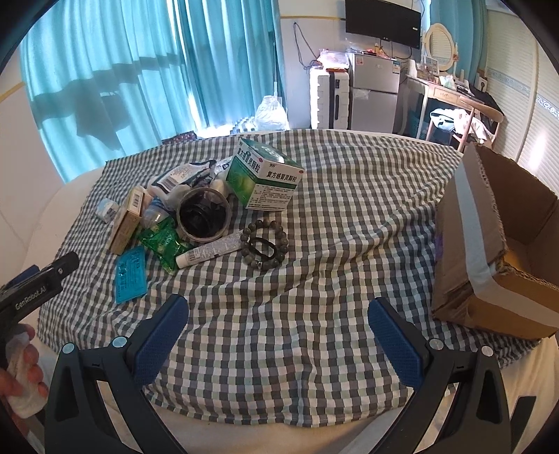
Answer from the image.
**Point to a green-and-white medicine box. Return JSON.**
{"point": [266, 175]}

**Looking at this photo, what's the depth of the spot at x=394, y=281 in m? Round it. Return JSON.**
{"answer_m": 0.25}

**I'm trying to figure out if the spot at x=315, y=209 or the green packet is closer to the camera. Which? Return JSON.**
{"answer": "green packet"}

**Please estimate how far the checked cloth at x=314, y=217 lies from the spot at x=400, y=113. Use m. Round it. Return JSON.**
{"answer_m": 2.05}

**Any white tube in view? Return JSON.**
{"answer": true}

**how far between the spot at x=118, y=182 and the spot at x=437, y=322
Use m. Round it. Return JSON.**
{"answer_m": 0.74}

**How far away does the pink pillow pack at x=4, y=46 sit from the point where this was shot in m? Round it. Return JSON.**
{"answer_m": null}

